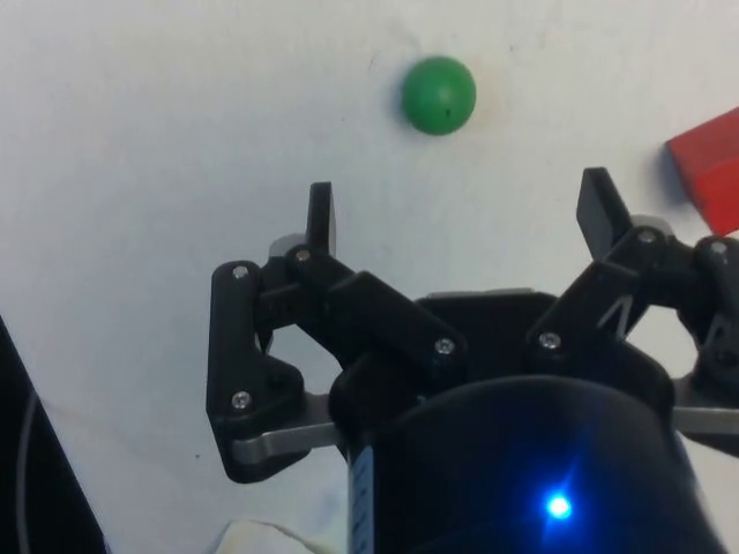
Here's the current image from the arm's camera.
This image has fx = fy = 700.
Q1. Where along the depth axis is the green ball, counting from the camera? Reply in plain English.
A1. Looks like 15.4 inches.

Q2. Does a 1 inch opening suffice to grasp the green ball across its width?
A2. no

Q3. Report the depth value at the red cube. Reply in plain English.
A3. It's about 15.7 inches away.

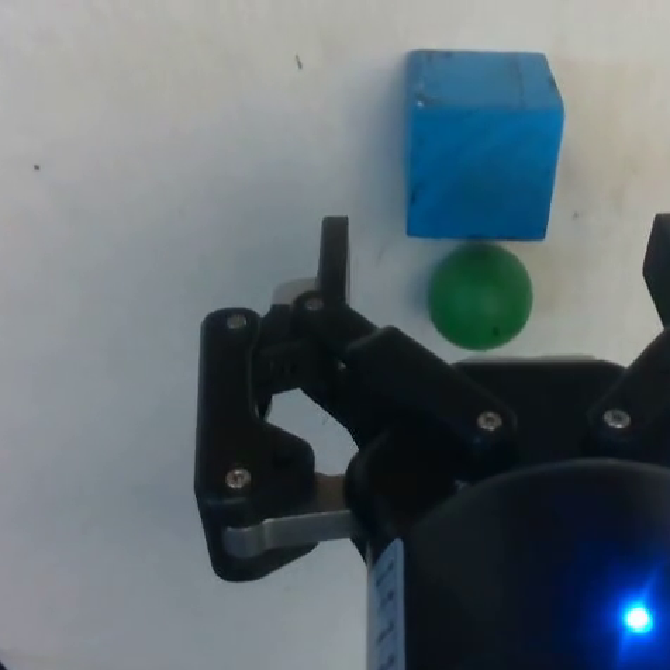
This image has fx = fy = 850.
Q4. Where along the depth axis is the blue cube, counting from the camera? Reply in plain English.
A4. Looks like 10.8 inches.

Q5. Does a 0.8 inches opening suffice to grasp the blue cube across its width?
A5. no

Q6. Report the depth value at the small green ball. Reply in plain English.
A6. It's about 13.1 inches away.

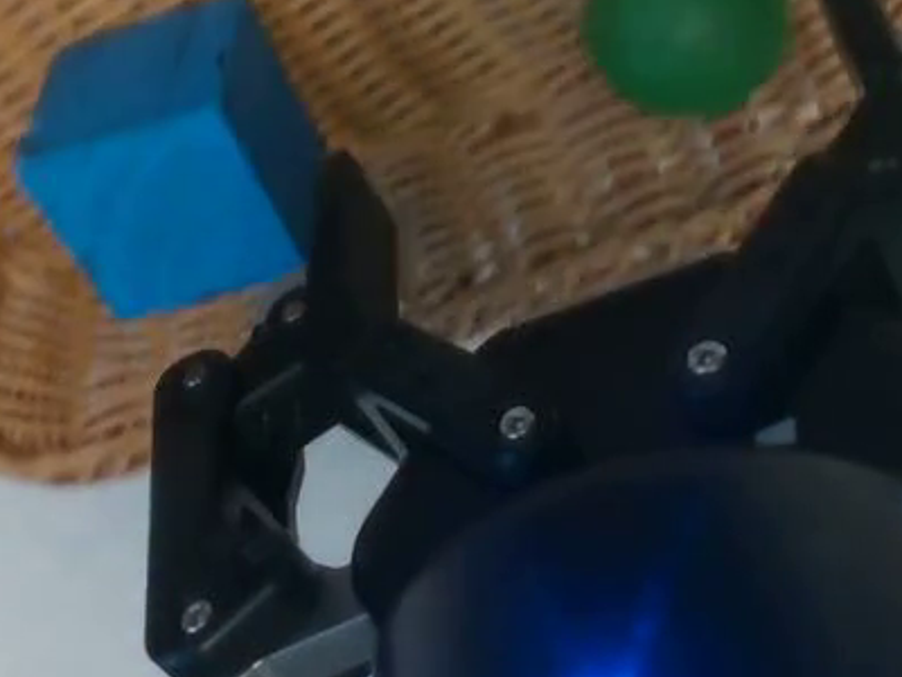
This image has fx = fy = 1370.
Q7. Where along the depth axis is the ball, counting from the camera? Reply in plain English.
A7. Looks like 11.5 inches.

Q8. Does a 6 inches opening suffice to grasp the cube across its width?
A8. yes

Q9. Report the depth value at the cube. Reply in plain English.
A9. It's about 11.5 inches away.

